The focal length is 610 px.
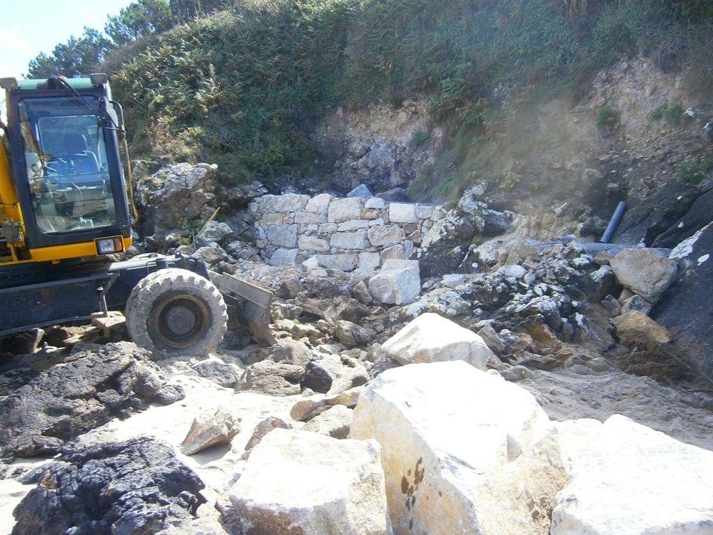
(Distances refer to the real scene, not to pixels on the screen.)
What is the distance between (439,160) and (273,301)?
5652mm

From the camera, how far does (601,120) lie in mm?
10266

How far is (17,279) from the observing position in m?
6.01

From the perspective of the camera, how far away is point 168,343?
649 centimetres

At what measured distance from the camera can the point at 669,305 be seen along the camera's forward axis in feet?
22.2

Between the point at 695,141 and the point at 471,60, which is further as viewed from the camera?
the point at 471,60

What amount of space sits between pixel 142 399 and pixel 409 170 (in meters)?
9.57

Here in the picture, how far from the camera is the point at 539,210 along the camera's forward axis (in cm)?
990

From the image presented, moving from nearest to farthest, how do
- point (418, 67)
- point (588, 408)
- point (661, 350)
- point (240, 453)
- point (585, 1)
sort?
point (240, 453) < point (588, 408) < point (661, 350) < point (585, 1) < point (418, 67)

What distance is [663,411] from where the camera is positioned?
5141 millimetres

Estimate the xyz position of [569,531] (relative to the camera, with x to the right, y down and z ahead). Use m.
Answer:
(0.85, 1.05, 2.42)

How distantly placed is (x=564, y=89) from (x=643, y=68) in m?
1.34

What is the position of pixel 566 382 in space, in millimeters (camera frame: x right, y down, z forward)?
(2004, 1094, 5816)

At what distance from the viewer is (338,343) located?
7523 millimetres

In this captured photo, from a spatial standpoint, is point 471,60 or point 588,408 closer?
point 588,408

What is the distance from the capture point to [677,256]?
7191 mm

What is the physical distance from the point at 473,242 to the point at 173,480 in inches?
304

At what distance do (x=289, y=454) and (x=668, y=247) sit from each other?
6.84 meters

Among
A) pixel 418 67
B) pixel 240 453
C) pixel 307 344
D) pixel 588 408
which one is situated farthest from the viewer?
pixel 418 67

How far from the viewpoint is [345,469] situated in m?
2.66

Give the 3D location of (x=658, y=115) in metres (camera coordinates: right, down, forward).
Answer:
(4.79, -2.41, 9.66)

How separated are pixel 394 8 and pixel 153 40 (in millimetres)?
7457

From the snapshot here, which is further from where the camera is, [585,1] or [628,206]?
[585,1]
